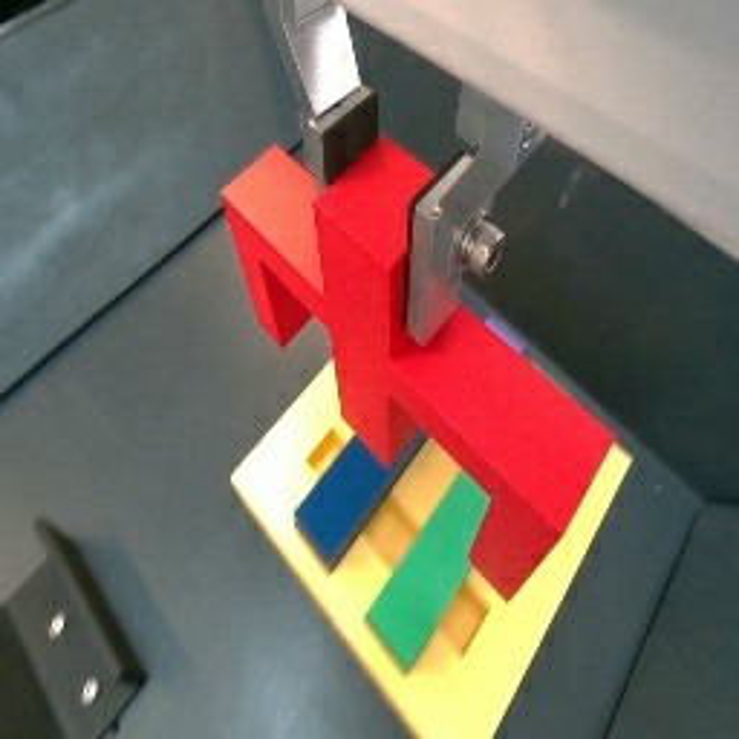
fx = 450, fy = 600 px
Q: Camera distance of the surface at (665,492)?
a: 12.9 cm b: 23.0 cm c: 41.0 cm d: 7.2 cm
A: c
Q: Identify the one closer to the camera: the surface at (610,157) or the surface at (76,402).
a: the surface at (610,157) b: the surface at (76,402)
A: a
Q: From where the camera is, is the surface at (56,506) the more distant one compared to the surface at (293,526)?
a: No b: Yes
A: b
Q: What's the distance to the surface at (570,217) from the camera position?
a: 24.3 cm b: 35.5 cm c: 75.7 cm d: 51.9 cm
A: b
